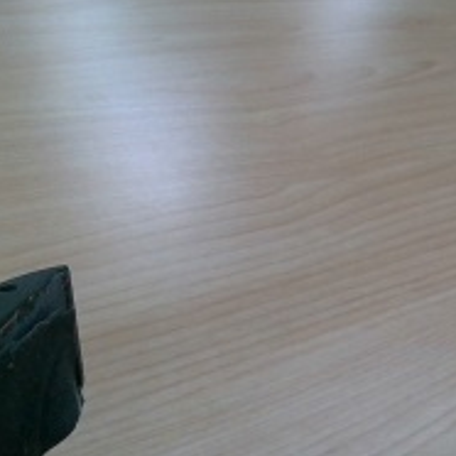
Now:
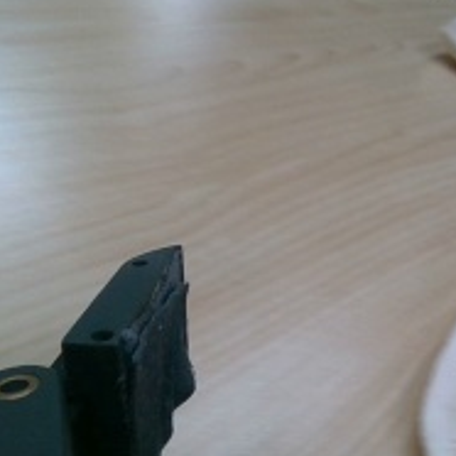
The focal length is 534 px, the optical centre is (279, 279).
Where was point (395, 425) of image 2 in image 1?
out of view
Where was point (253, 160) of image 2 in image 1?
[367, 160]
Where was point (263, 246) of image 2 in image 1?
[360, 239]
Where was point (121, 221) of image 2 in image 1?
[233, 206]
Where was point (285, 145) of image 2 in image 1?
[402, 148]
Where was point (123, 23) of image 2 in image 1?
[268, 33]
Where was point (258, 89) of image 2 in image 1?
[386, 94]
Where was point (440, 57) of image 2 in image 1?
out of view
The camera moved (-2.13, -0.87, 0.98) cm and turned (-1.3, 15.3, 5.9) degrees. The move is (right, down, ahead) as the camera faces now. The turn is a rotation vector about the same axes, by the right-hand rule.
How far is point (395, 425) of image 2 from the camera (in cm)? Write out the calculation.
In image 1: out of view, so can't triangulate
Depth by eye: about 16.6 cm
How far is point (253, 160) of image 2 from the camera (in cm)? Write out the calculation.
In image 1: (367, 160)
Lens distortion: small
With the camera's turn undone = (367, 160) rotated by (1.3, -15.3, -5.9) degrees = (210, 147)
Shift in x = 210 - 253 = -43 px
Pixels from centre = 210 - 279 = -69 px
Depth = (focal length * move right - pixels from centre * move ahead) / shift = (534 * (-2.13) - (-69) * 0.98) / (-43) = (-1137.42 - (-67.62)) / (-43) = -1069.8 / (-43) = 24.9 cm
